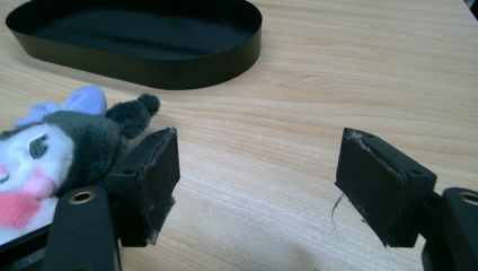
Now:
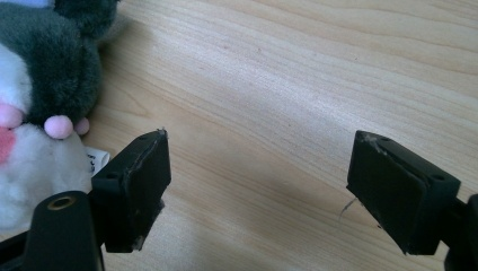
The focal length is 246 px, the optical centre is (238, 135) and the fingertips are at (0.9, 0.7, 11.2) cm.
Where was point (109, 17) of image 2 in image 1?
[144, 123]
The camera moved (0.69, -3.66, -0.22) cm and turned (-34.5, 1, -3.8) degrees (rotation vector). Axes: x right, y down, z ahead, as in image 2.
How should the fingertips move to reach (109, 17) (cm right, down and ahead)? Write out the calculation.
Same point in image 1: (144, 123)
Lens distortion: small
Without the rotation = (144, 123) rotated by (34.5, -1, 3.8) degrees = (120, -63)
Shift in y = -63 − 17 = -80 px
Pixels from centre = -63 − 135 = -198 px
Depth = (focal length × move down − pixels from centre × move ahead) / shift = (246 × (-3.66) − (-198) × (-0.22)) / (-80) = (-900.36 − 43.56) / (-80) = -943.92 / (-80) = 11.8 cm
Right of the camera = (x − centre x) × depth / focal length = (109 − 238) × 11.8 / 246 = -6.2 cm
Down from the camera = (y − centre y) × depth / focal length = (17 − 135) × 11.8 / 246 = -5.7 cm
Offset = (right, down, depth) − fingertips = (-6.2, -5.7, 11.8) − (0.9, 0.7, 11.2) = (-7.1, -6.4, 0.6) cm
Would the fingertips close on that exact spot? no
